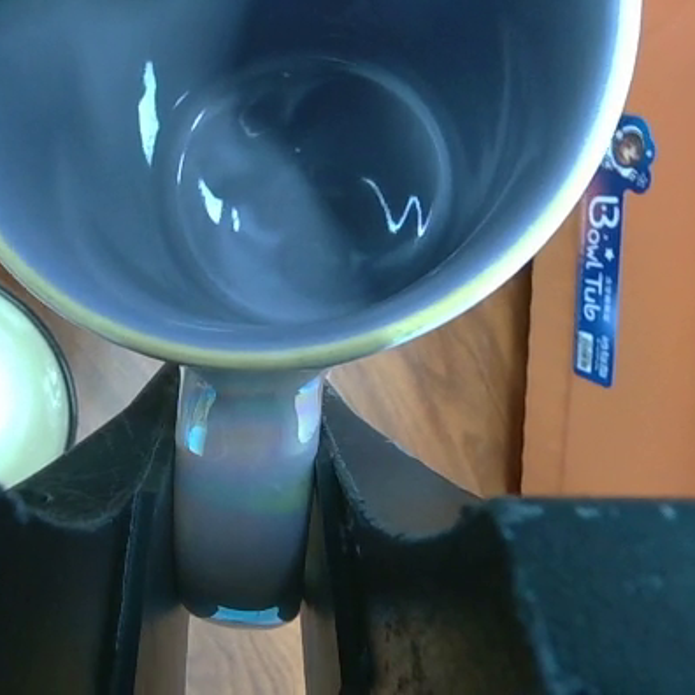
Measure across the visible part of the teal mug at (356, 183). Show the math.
Actual size ≈ 7.0 cm
Edge pixels: (93, 330), (637, 27)
Size in the image = √((637 - 93)² + (330 - 27)²) = 623 px
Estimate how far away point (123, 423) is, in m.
0.101
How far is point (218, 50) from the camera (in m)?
0.141
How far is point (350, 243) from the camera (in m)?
0.156
